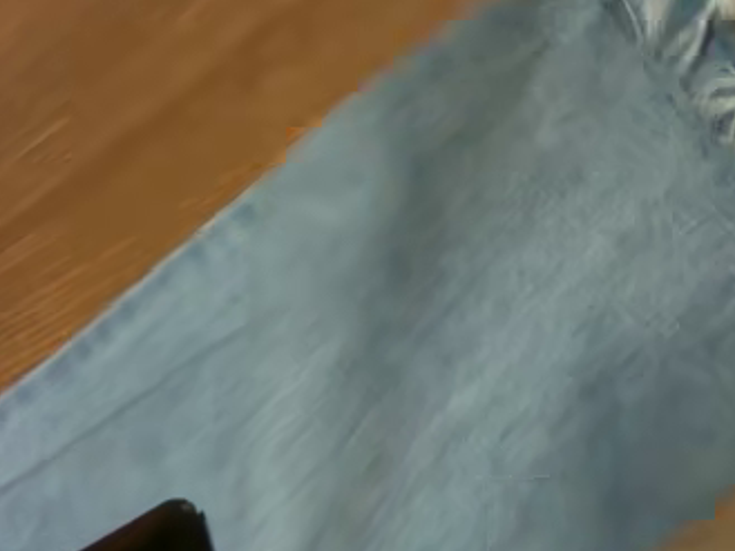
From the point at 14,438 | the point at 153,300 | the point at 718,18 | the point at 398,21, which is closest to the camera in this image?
the point at 718,18

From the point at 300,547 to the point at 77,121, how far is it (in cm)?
20.4

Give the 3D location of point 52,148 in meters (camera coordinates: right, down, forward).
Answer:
(-0.134, -0.056, 0.343)

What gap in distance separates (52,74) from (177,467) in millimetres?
184

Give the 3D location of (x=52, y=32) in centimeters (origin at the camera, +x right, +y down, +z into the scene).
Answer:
(-13.6, -10.8, 34.8)

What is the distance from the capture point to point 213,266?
28.1 cm

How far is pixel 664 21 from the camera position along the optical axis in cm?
18.6

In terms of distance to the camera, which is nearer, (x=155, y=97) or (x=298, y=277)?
(x=298, y=277)

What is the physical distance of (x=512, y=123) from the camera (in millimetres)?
211

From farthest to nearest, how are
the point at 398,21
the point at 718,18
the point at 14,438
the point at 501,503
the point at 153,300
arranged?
1. the point at 14,438
2. the point at 153,300
3. the point at 398,21
4. the point at 501,503
5. the point at 718,18

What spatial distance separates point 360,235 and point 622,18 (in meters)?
0.105

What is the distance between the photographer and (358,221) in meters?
0.242

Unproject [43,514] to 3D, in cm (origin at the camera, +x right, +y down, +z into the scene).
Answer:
(-13.3, 10.1, 33.1)

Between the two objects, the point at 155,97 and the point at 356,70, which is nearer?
the point at 356,70

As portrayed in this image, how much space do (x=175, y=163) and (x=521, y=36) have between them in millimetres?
148

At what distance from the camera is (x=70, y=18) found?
1.118ft

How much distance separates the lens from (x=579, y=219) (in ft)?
0.647

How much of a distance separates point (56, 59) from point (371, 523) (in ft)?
0.811

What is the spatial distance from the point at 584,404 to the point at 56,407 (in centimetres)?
23.2

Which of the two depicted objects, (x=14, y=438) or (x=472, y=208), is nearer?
(x=472, y=208)

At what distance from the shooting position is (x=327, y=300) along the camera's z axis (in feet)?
0.815

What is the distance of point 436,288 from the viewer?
22.3 centimetres

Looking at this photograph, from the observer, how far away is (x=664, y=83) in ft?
0.606
